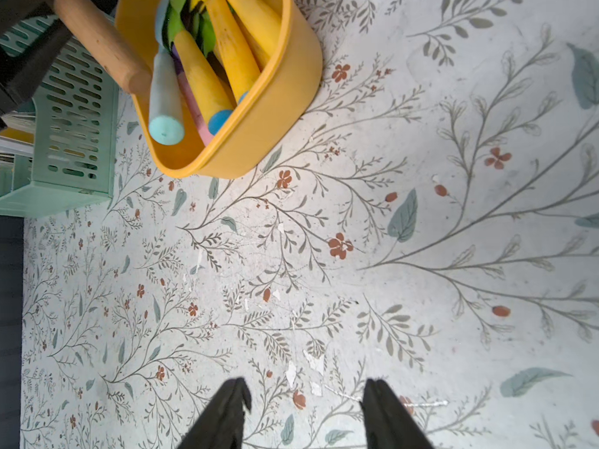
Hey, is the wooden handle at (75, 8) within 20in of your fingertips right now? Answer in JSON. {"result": true}
